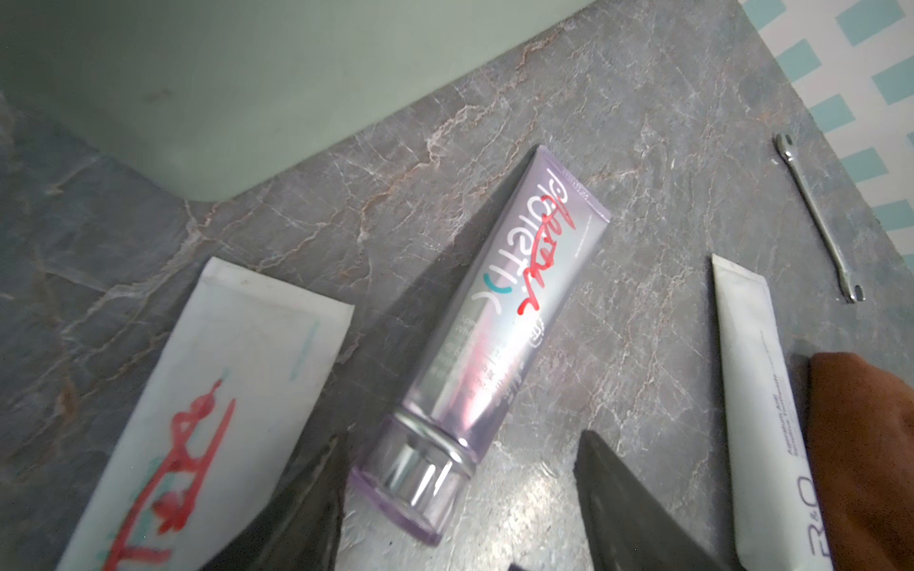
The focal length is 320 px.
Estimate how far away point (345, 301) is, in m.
0.119
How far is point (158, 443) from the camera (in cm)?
8.5
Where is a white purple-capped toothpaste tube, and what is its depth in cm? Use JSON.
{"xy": [417, 467], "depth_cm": 9.3}
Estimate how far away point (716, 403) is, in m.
0.176
